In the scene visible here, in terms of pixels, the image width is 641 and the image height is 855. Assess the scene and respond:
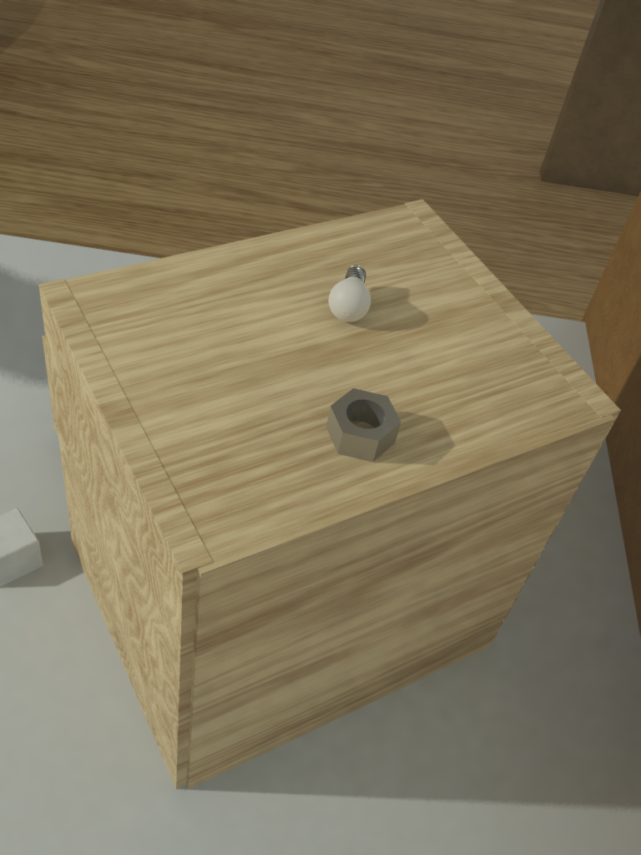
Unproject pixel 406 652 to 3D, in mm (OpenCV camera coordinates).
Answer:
(58, 154, 627)

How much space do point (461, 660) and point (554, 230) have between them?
194.3 centimetres

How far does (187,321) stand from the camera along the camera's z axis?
0.521 metres

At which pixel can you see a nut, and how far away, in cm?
(365,412), 48.2 cm

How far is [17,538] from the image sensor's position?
2.233ft

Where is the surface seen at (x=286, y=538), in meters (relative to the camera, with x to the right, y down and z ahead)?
(-0.016, 0.052, 0.432)

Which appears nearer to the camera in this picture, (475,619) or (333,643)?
(333,643)

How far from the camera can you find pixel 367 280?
566mm

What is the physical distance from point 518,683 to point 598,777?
84mm

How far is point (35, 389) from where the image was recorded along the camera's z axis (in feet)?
2.710

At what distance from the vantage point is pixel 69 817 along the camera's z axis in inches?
23.25

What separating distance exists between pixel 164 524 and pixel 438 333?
20.8cm

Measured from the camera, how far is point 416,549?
20.12 inches

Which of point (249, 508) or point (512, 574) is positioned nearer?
point (249, 508)

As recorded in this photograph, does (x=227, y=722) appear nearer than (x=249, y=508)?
No

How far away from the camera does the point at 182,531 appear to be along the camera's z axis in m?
0.427

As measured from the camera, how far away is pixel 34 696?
64.0 centimetres

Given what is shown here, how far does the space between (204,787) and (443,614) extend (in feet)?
0.649
